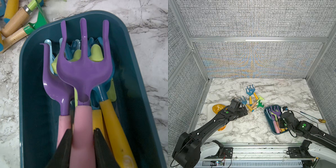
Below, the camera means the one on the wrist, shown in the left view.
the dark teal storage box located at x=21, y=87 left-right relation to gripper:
Left.
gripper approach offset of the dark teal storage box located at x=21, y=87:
5.9 cm.
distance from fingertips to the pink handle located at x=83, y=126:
1.9 cm.
